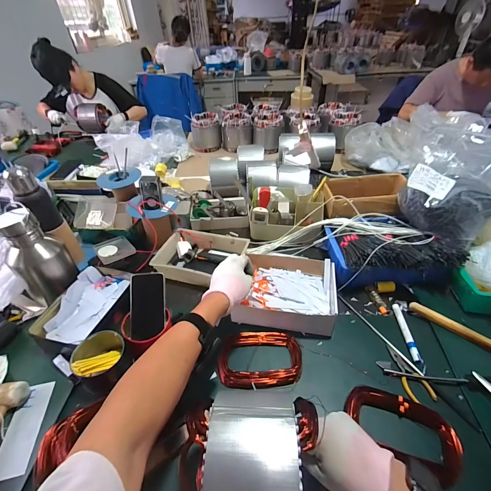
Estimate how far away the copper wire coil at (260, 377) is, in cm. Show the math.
Edges: (217, 360), (302, 360)
Actual size across the line of sight ≈ 17.9 cm
Apparent size = 302 − 217 = 85 px
Focal length ≈ 270 px
Depth = focal length × actual size / apparent size = 270 × 17.9 / 85 = 56.9 cm
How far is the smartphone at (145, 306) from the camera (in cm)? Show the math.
Edges: (146, 272), (148, 340)
Actual size across the line of sight ≈ 15.3 cm
Apparent size = √((148 − 146)² + (340 − 272)²) = 68 px
Depth = focal length × actual size / apparent size = 270 × 15.3 / 68 = 60.8 cm
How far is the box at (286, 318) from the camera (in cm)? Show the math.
Edges: (230, 312), (337, 312)
Actual size across the line of sight ≈ 27.1 cm
Apparent size = 337 − 230 = 107 px
Depth = focal length × actual size / apparent size = 270 × 27.1 / 107 = 68.4 cm
